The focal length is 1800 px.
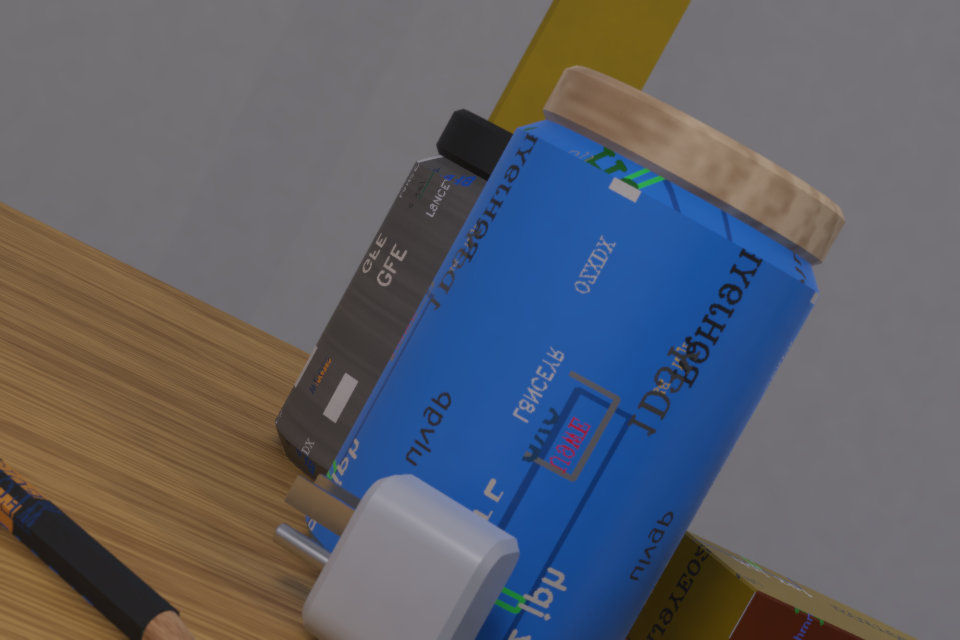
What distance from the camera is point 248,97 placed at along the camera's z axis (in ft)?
13.068

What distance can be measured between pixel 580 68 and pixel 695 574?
0.546 feet

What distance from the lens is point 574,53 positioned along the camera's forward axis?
9.052 ft

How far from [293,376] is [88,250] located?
0.099m

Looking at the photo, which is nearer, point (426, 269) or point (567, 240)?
point (567, 240)

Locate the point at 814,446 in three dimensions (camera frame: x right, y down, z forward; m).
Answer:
(0.939, 0.355, 5.048)

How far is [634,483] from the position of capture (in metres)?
0.405

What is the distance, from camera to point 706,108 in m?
4.528

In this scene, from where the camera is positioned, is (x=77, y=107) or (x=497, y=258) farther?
(x=77, y=107)

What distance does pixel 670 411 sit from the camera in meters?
0.403

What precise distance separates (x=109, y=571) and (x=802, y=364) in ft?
15.468

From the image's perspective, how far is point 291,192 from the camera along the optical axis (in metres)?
4.101

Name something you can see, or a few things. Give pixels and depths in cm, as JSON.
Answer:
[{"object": "jar", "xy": [595, 348], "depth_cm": 39.8}]

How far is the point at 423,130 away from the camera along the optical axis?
4.199 m

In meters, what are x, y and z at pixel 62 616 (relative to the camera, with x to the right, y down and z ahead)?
(-0.071, 0.050, 0.306)

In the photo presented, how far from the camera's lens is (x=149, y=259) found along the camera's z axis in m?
4.001

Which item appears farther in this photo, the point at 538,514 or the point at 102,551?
the point at 538,514

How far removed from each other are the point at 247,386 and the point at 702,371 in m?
0.232
